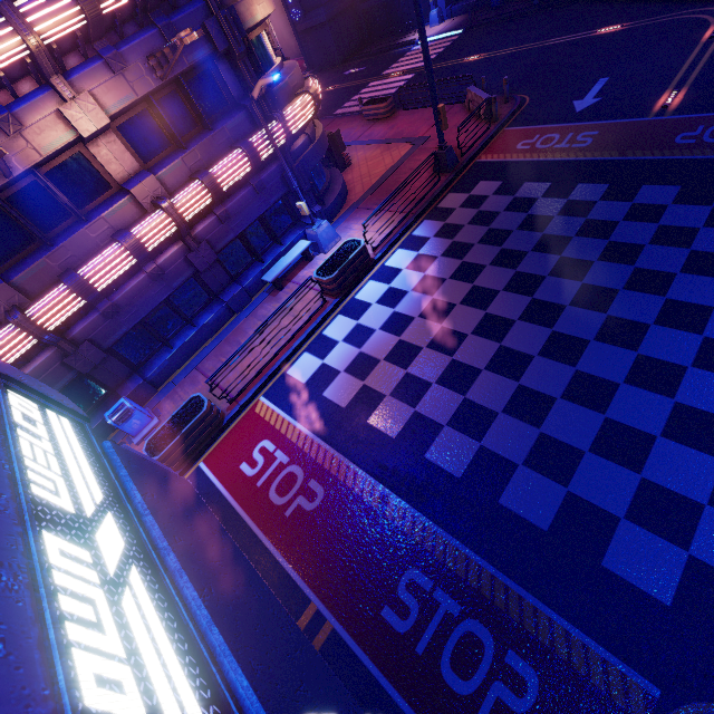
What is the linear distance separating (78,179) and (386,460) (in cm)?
1189

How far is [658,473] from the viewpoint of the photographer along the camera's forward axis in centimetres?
655

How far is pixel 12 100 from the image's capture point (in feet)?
28.6

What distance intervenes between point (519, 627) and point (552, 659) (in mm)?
560

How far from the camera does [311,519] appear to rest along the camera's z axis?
8391 mm

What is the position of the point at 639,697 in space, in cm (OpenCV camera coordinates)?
(400, 483, 505)

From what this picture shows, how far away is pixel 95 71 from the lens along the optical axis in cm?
945

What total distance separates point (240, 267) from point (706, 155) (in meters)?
16.3

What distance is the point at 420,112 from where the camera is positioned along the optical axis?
2094cm

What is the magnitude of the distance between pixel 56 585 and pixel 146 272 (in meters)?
12.9

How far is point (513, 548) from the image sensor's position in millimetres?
6645

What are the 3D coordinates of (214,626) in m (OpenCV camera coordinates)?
(-0.54, 1.03, 1.36)

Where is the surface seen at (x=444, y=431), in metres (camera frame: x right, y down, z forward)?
(2.09, 1.77, 8.54)

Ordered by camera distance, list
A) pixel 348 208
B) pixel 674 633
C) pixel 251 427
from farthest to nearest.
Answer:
pixel 348 208, pixel 251 427, pixel 674 633

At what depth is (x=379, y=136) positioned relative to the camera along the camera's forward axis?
20.9 meters

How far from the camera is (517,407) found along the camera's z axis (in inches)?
325

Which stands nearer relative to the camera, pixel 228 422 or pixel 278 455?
pixel 278 455

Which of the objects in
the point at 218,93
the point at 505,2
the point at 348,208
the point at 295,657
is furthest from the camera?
the point at 505,2

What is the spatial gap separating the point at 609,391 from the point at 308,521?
735 cm

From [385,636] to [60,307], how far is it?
11.4m

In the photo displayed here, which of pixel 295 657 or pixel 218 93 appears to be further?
pixel 218 93

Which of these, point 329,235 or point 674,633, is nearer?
point 674,633

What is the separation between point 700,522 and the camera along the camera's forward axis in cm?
594
